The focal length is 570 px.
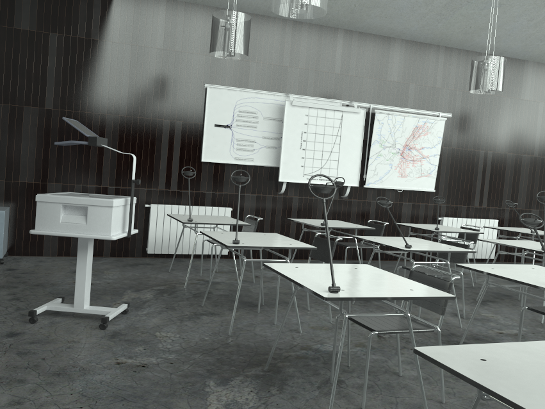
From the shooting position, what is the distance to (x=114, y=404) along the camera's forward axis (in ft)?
9.24

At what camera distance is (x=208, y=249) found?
7400mm

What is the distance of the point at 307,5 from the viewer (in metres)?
3.60

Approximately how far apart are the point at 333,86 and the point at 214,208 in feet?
7.91

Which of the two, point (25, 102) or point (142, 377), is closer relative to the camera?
point (142, 377)

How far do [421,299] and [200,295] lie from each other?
298 cm

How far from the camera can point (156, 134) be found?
23.4 ft

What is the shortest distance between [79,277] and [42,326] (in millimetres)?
420

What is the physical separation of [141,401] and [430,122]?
6555 mm

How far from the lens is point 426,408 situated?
9.19 feet

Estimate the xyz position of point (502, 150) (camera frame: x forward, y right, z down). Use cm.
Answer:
(898, 364, -86)

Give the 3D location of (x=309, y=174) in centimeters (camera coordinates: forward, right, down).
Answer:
(764, 50, -40)

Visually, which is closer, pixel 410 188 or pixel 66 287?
pixel 66 287

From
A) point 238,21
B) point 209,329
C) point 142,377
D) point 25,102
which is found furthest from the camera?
point 25,102

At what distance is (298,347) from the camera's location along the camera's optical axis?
12.9 feet

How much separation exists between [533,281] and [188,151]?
15.9 ft

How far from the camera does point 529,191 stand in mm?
9239

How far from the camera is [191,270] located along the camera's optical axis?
6578mm

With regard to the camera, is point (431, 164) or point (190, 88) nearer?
point (190, 88)

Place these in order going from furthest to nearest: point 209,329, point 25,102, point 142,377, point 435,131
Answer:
point 435,131, point 25,102, point 209,329, point 142,377

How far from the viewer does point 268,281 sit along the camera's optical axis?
624 centimetres

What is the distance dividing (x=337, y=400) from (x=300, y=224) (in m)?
4.89

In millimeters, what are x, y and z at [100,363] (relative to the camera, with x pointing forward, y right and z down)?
(3361, -1012, 938)
